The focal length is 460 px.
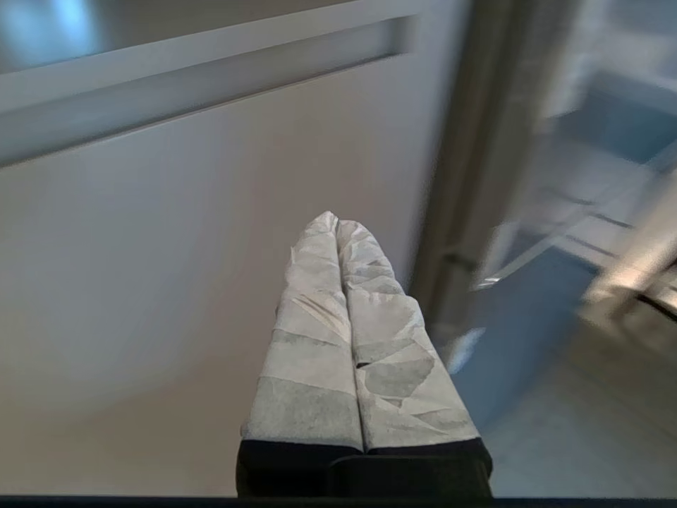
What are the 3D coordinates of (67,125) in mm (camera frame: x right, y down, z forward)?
(-150, -71, 243)

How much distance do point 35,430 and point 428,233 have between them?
450mm

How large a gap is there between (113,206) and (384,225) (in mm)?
286

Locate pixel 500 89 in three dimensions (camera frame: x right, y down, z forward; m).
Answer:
(0.147, -0.151, 0.443)

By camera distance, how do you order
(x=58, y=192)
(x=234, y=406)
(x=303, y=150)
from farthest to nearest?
(x=234, y=406) > (x=303, y=150) > (x=58, y=192)

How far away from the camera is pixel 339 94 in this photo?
13.95 inches

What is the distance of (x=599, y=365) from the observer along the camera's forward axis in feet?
4.697

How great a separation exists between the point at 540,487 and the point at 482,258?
0.901 m

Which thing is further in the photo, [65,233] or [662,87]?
[662,87]

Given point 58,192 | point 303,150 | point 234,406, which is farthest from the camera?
point 234,406

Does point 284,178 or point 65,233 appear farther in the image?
point 284,178

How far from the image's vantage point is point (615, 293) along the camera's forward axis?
1.642m

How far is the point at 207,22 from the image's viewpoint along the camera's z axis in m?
0.266

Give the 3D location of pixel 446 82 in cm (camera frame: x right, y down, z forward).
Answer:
(9.5, -15.4, 43.0)

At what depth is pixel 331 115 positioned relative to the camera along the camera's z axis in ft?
1.182

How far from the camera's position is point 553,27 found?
39.1 cm

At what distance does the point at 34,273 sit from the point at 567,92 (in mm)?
431

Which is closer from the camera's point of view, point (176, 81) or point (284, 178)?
point (176, 81)

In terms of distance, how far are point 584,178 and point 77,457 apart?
2.059 feet

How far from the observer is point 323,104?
34.8cm

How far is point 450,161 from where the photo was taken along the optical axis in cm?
51.2

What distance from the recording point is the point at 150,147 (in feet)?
0.898

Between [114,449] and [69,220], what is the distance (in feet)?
0.799
